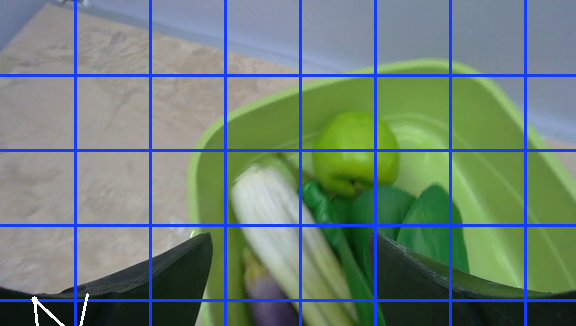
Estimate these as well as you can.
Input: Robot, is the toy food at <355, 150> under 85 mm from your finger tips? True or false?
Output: False.
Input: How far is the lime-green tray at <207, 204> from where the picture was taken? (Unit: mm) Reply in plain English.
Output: That's 242 mm.
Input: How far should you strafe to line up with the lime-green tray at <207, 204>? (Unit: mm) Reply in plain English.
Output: Just about 67 mm to the left.
